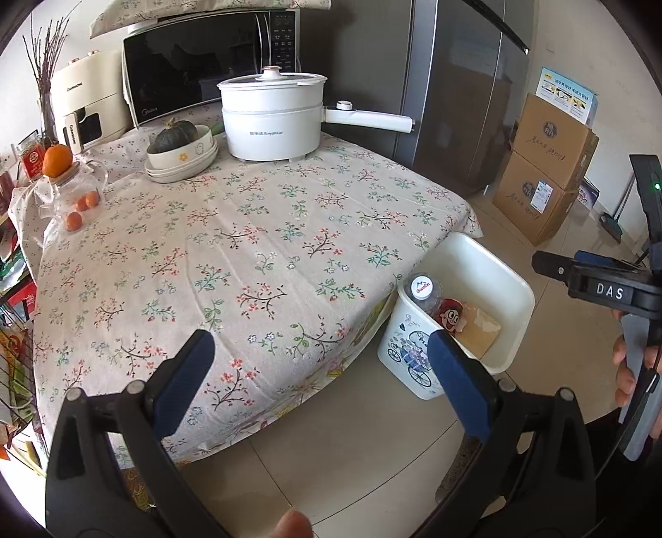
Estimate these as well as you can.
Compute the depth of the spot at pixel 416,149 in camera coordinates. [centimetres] 57.9cm
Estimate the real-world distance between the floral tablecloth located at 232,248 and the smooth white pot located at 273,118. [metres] 0.267m
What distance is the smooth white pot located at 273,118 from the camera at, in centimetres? 41.9cm
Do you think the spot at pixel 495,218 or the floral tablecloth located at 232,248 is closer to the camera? the floral tablecloth located at 232,248
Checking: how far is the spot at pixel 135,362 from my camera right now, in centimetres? 20.7cm
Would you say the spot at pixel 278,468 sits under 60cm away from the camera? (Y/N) Y
